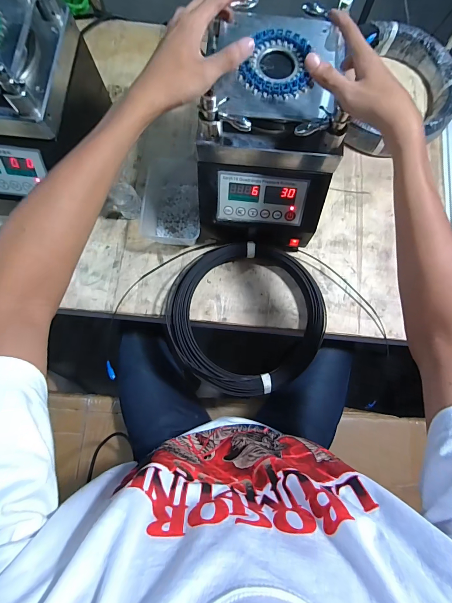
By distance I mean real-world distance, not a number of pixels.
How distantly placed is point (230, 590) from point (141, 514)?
92 mm

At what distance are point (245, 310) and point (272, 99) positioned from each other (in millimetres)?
373

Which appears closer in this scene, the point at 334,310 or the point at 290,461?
the point at 290,461

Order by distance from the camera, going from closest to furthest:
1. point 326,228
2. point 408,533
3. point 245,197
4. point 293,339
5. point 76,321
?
point 408,533, point 245,197, point 293,339, point 326,228, point 76,321

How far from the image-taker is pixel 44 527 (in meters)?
0.203

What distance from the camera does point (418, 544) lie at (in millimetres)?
209

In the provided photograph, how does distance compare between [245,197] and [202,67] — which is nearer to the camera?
[202,67]

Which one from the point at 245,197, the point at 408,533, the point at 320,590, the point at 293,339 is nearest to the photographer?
the point at 320,590

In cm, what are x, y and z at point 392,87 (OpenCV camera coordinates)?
(18.5, -23.6, 31.9)

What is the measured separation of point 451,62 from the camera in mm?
651

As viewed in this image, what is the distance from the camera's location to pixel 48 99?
1.497 feet

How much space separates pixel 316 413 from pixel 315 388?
53mm

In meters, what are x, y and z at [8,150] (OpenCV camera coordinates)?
(-0.361, -0.251, 0.505)

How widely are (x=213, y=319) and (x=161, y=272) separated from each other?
0.497 ft

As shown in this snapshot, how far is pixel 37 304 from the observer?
279 mm

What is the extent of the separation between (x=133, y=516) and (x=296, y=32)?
0.602 metres

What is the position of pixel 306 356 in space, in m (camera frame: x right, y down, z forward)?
(0.160, 0.108, 0.576)

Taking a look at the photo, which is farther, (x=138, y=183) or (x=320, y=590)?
(x=138, y=183)

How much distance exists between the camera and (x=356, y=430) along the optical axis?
69.4 cm

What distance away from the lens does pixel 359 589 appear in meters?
0.182

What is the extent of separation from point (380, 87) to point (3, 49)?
504 mm

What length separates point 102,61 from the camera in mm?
751

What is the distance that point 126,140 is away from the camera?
32.0cm
